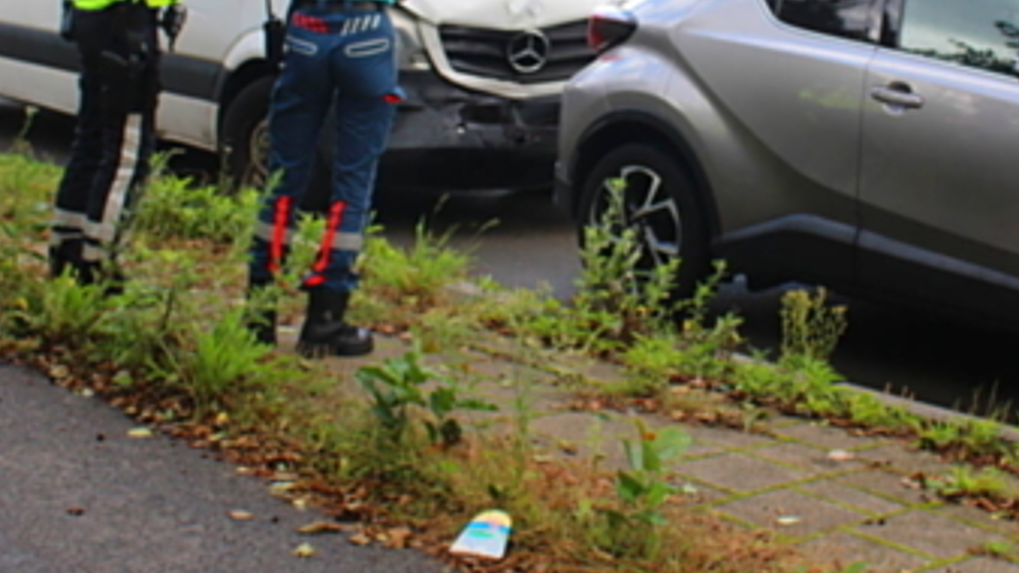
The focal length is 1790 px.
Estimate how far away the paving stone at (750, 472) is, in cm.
503.1
